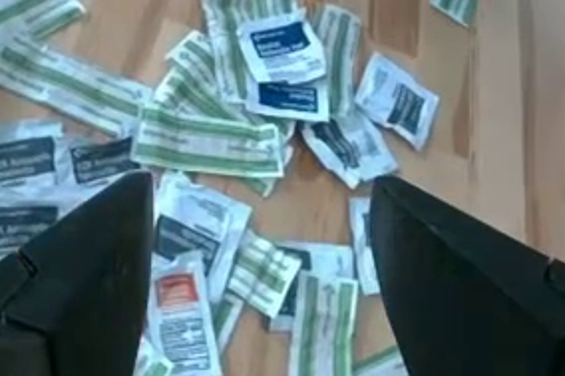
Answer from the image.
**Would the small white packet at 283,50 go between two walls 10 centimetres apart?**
Yes

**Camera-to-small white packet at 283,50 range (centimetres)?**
40.3

